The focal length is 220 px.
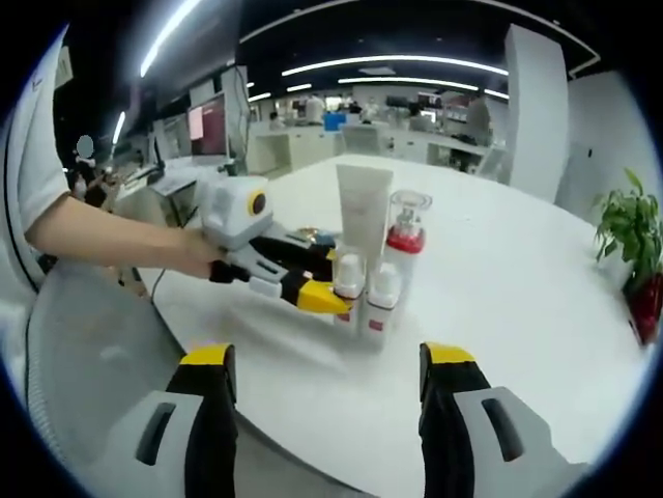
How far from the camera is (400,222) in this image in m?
0.203

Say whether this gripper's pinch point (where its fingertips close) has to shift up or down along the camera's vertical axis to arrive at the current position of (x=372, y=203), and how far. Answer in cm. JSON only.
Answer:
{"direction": "up", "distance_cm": 10.2}

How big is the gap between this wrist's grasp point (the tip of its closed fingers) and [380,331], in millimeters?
104

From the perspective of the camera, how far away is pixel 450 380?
0.062 metres

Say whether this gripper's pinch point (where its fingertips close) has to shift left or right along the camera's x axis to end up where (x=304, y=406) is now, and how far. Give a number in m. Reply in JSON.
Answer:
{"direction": "left", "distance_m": 0.037}

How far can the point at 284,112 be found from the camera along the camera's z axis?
14.754 feet

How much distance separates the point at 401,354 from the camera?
0.233m

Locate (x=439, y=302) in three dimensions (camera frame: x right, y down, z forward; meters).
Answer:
(0.168, 0.079, 0.293)

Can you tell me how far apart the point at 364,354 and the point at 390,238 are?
5.54 inches

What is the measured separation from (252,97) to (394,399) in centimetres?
591.0

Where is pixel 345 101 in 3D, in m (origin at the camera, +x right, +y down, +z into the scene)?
(0.433, -3.647, 4.495)

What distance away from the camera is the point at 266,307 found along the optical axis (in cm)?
30.9

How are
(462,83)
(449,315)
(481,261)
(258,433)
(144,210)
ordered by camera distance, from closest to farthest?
(258,433), (449,315), (481,261), (144,210), (462,83)

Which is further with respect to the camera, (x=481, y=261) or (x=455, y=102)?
(x=455, y=102)

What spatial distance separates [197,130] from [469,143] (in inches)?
118.48

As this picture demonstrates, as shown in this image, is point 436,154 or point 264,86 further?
point 264,86

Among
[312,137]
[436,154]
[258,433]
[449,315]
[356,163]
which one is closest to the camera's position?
[258,433]

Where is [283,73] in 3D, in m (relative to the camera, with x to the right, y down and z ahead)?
(-1.081, -4.285, 3.977)

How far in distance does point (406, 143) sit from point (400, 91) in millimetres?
3291

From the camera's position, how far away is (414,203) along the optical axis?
188 millimetres

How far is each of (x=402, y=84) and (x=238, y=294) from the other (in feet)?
18.497

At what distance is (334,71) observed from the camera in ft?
13.347

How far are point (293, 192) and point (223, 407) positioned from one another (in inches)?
27.39

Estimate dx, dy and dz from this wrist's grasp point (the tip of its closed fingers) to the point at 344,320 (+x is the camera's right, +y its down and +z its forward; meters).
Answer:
(0.007, 0.022, 0.105)

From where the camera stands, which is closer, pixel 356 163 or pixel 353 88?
pixel 356 163

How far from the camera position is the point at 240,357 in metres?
0.238

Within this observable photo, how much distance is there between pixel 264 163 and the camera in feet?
11.275
